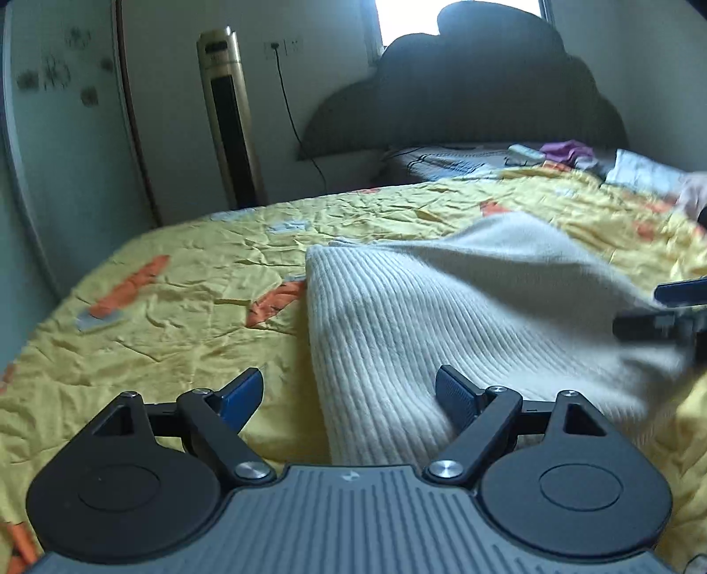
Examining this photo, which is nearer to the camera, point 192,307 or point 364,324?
point 364,324

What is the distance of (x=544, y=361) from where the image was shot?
0.160 m

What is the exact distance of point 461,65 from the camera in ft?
4.013

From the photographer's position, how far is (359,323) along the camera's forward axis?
0.587 feet

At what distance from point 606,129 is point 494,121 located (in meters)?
0.895

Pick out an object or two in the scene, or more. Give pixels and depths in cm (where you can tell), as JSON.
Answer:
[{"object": "white ribbed knit garment", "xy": [442, 300], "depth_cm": 19.4}, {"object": "glass-fronted wardrobe door", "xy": [53, 133]}, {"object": "gold tower fan", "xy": [228, 119], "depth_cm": 87.8}, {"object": "yellow bedspread", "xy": [177, 336], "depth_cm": 31.4}, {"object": "dark headboard", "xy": [464, 88], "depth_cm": 128.9}]

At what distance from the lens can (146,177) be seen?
1295mm

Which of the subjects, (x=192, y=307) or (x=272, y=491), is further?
(x=192, y=307)

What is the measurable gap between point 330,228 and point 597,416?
495mm

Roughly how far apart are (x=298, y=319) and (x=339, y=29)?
1.455 meters

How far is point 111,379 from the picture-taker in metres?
0.266

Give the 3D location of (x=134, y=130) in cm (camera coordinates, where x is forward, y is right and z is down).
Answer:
(116.5, -99.5, -75.3)

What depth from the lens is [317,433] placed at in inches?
7.96

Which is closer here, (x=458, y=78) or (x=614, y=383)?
(x=614, y=383)

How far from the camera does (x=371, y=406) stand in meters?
0.136

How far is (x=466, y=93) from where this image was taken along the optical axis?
1.300m

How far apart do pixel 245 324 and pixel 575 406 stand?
0.960ft

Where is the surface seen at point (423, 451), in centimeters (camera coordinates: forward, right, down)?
(11.5, 2.8, 6.1)
